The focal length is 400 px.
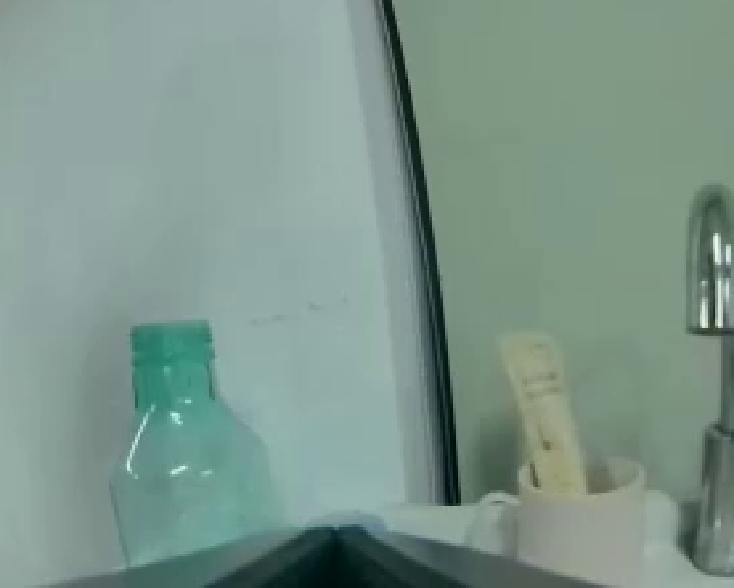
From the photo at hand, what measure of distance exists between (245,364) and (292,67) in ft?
1.085

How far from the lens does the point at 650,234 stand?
1.351ft

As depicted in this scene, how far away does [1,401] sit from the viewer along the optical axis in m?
0.573

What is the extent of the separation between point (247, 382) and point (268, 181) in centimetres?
21.3

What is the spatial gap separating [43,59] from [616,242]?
1061 millimetres

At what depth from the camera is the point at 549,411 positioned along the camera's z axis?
276 millimetres

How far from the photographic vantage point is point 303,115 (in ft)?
1.319

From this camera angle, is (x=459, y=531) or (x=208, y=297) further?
(x=208, y=297)

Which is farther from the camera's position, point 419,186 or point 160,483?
point 419,186

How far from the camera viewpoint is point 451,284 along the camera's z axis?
459 millimetres

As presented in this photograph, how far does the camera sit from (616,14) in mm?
441

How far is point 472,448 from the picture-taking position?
432 millimetres

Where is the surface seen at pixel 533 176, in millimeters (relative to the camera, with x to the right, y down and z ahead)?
(197, -140, 454)

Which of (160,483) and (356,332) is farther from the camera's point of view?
(356,332)

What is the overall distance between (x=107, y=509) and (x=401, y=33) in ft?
2.603

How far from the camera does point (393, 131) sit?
0.447 metres

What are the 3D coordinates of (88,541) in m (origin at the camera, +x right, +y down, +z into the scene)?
(-0.428, 0.384, 0.466)

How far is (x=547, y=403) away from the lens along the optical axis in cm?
28.1

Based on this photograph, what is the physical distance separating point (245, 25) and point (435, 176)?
0.307m

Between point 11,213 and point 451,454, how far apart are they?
86.8cm

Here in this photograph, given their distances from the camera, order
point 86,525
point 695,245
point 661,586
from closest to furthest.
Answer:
point 661,586 < point 695,245 < point 86,525

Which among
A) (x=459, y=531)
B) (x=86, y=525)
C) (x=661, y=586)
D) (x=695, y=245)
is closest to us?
(x=661, y=586)

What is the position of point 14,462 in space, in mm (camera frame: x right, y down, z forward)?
(-664, 313, 550)
